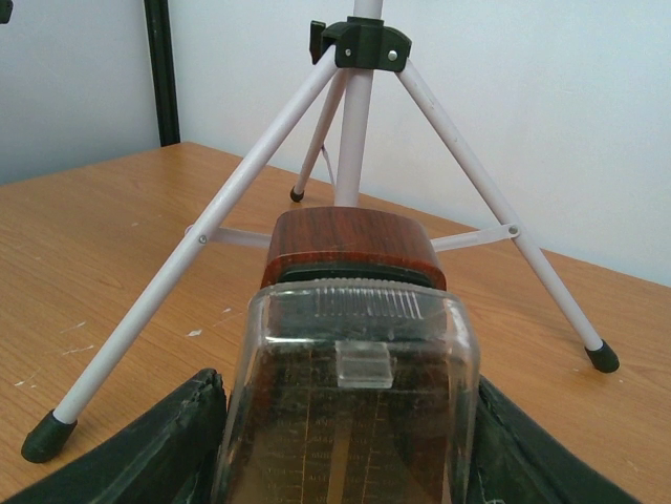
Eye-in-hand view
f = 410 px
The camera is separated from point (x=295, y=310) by 2.8 in.
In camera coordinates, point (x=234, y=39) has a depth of 26.4 in.
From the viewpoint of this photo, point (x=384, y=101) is 22.9 in away.
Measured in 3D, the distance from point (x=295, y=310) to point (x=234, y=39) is 28.1 in.
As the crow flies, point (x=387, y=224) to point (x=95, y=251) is 17.0 in.
